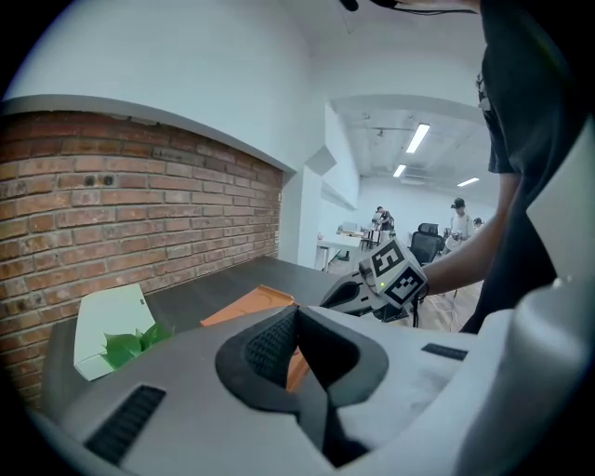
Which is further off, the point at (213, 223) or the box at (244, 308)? I think the point at (213, 223).
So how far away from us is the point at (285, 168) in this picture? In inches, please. Around 39.8 inches.
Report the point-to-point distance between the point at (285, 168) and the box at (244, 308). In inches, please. It's about 38.5 inches.
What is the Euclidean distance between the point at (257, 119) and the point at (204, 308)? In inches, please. roughly 36.8 inches
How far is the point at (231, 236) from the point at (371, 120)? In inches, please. 132.0 inches or so.
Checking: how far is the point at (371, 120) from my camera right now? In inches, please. It's about 85.6 inches away.
